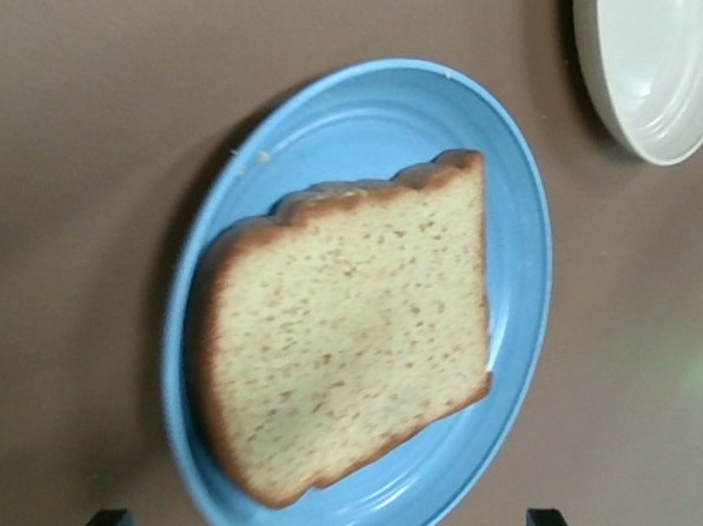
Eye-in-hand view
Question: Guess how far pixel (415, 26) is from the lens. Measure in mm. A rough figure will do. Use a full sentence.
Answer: The distance from the camera to pixel (415, 26) is 275 millimetres.

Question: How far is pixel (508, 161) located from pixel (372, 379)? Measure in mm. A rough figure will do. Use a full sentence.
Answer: Going straight from pixel (508, 161) to pixel (372, 379) covers 118 millimetres.

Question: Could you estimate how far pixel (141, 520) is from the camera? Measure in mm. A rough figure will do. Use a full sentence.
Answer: The scene depth at pixel (141, 520) is 228 millimetres.

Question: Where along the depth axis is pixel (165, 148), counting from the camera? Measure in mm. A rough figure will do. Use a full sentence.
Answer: Pixel (165, 148) lies at roughly 213 millimetres from the camera.

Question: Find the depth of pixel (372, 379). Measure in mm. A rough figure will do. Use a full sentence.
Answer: The range from the camera to pixel (372, 379) is 262 millimetres.

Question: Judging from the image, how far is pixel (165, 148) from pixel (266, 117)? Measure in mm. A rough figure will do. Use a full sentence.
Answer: Pixel (266, 117) lies at a distance from pixel (165, 148) of about 40 millimetres.

